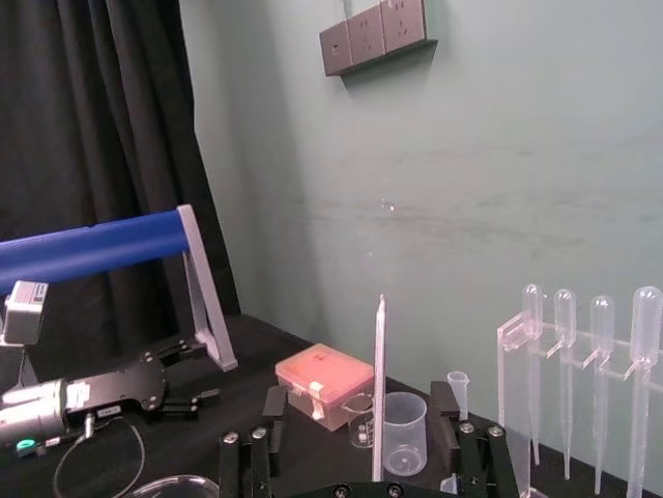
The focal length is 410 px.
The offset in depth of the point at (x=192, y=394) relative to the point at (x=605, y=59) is 11.3 centimetres.
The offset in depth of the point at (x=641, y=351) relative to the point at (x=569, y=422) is -5.6 centimetres.
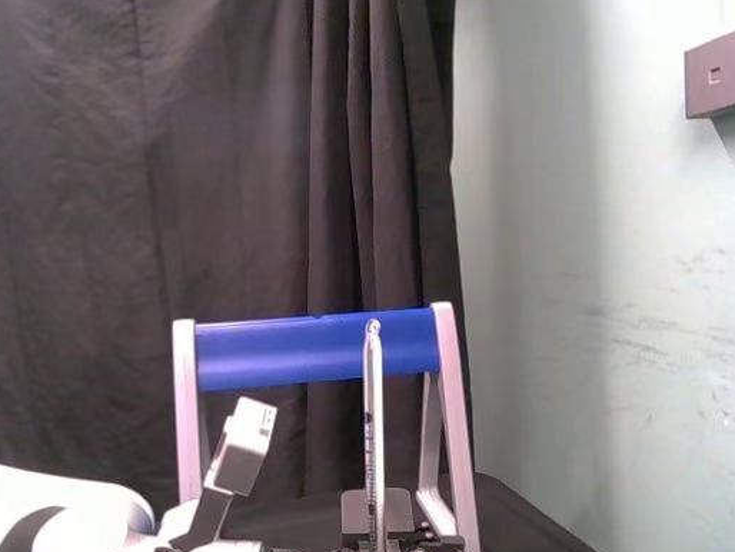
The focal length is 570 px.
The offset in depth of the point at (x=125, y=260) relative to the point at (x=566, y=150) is 18.8 centimetres.
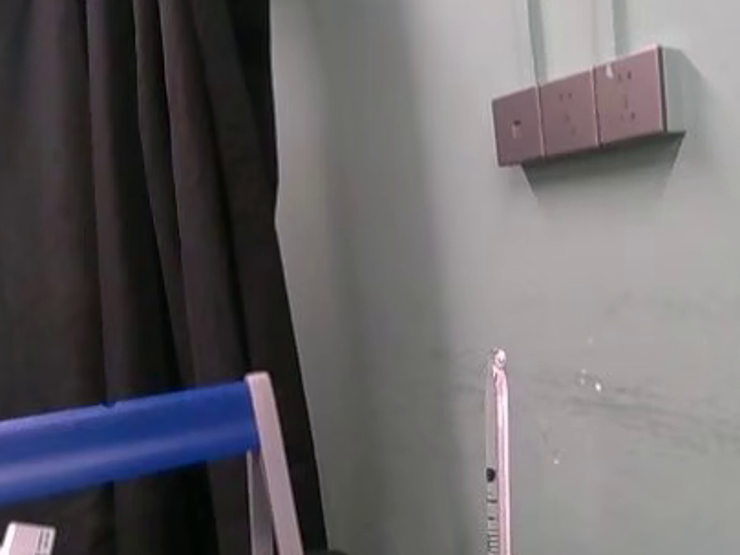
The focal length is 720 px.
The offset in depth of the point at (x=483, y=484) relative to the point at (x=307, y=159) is -38.6 centimetres.
